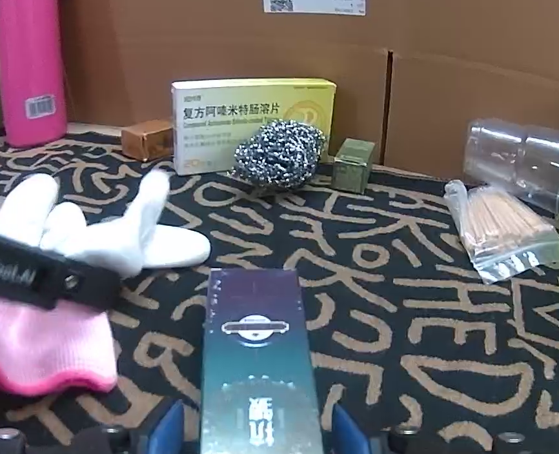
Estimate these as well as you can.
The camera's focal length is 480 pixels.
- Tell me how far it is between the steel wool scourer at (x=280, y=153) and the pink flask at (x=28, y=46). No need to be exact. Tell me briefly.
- roughly 268 mm
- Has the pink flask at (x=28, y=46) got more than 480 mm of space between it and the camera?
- No.
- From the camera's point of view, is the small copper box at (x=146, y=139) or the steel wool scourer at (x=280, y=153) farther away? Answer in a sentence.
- The small copper box, it's more distant.
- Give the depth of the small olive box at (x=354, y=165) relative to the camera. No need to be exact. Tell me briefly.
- Roughly 319 mm.
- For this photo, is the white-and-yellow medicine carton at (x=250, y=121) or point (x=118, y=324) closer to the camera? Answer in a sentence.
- It's point (x=118, y=324).
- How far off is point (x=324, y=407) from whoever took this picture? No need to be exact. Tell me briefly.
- Roughly 174 mm from the viewpoint.
